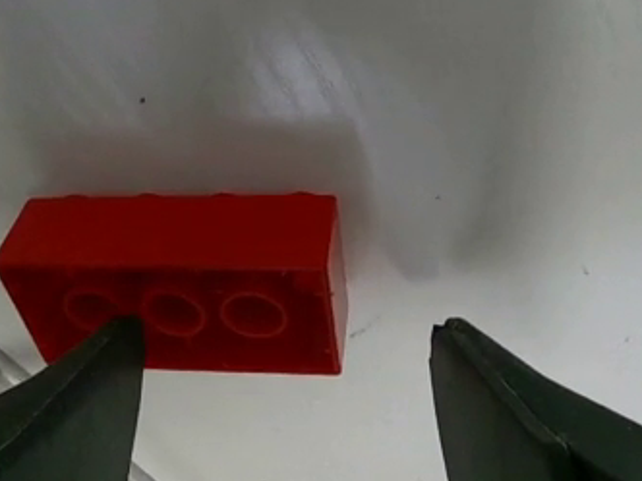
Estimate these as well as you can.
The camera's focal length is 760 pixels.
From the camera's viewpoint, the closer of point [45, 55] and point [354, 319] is point [45, 55].
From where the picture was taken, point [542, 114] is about 5.1 inches away.
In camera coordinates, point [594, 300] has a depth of 6.3 inches.
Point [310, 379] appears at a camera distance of 7.4 inches.
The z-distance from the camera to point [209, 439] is 8.4 inches.
